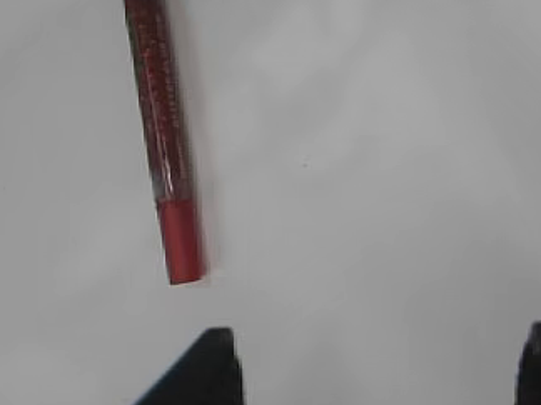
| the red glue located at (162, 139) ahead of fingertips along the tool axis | 19.8 centimeters |
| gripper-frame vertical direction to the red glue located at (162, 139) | Down |
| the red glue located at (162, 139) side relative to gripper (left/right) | Left |
